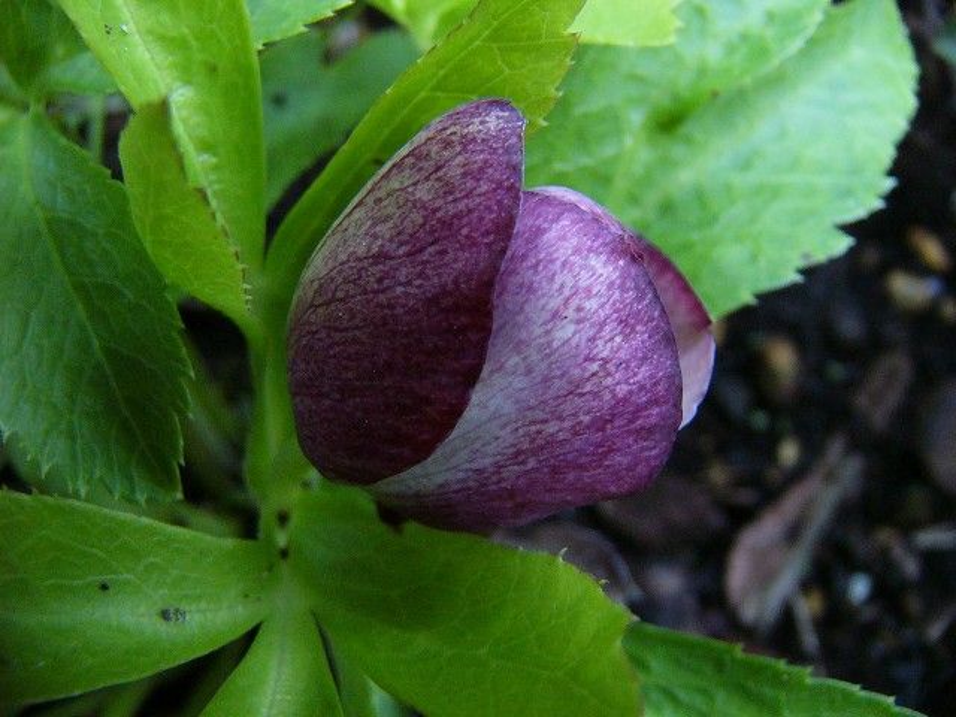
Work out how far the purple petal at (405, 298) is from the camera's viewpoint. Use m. Roughly 0.152 m.
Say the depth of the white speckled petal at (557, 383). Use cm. The camera is 15.4 cm from the white speckled petal at (557, 383).
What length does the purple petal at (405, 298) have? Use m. 0.036 m or so.
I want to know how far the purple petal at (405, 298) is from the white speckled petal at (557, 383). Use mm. Somewhere around 15 mm.
